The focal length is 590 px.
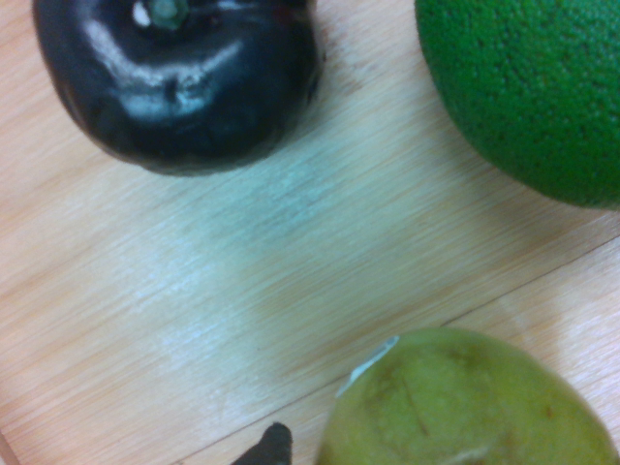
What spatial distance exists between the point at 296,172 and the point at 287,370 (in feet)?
0.172

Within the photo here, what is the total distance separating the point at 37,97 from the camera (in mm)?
153

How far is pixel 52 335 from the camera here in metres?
0.159

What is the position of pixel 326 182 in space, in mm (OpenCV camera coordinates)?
(4, -11, 152)

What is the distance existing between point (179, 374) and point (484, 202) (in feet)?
0.302

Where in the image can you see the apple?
(465, 408)

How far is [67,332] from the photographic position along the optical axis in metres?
0.159

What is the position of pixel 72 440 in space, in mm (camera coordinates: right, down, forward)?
(-65, 58, 161)

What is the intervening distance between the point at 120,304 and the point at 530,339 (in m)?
0.108

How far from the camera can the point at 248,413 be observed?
0.518 feet

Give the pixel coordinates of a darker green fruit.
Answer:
(523, 92)

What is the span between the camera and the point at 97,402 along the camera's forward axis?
160 mm

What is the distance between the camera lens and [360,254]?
0.153 meters

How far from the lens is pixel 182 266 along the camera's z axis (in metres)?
0.155

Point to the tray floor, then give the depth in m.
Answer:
(242, 281), 0.155 m

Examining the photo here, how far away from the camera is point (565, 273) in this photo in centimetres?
15.2

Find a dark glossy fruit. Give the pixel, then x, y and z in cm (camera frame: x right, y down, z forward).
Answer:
(184,81), at (-2.3, -2.7, 10.9)

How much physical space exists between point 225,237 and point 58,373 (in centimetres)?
5.9
